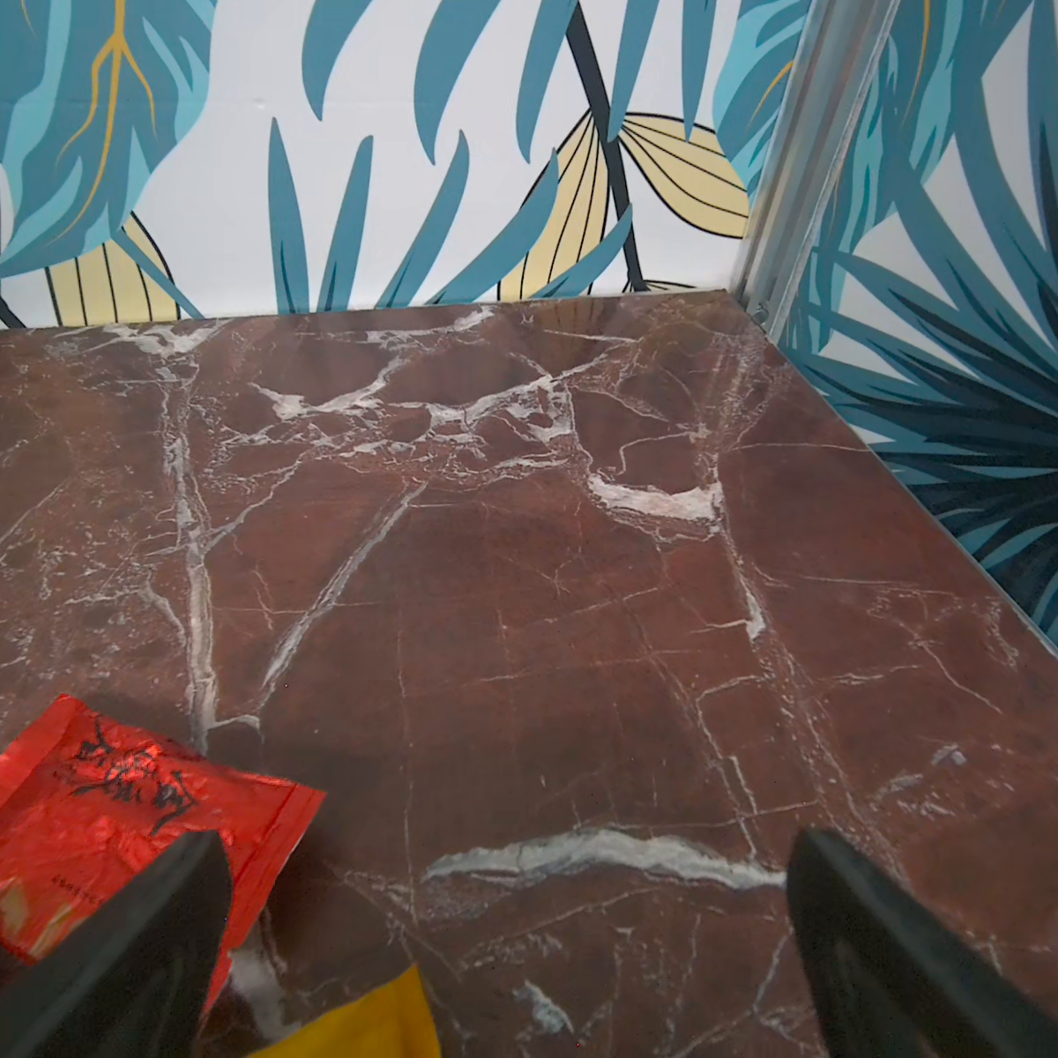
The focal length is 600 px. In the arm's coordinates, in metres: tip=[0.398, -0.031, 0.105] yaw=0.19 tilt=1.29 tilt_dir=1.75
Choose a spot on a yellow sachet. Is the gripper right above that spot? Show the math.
Yellow sachet: pixel (382, 1026)
Going straight down, the gripper lands at: (494, 1000)
Gap right in the picture ≈ -0.025 m
Gap up in the picture ≈ -0.009 m
Picture right, in the arm's axes = (cos(yaw), sin(yaw)) = (cos(0.19), sin(0.19)) = (0.982, 0.189)
Picture up, in the arm's axes = (-sin(yaw), cos(yaw)) = (-0.189, 0.982)
Move = gap right × picture right + gap up × picture up = -0.025 × (0.982, 0.189) + (-0.009) × (-0.189, 0.982) = (-0.023, -0.014) m
Goal = tip + move = (0.398, -0.031) + (-0.023, -0.014) = (0.375, -0.045) m
Length of the move = √((-0.023)² + (-0.014)²) = 0.027 m
Lined up (within 0.02 m)? 0.027 ≥ 0.02, so no
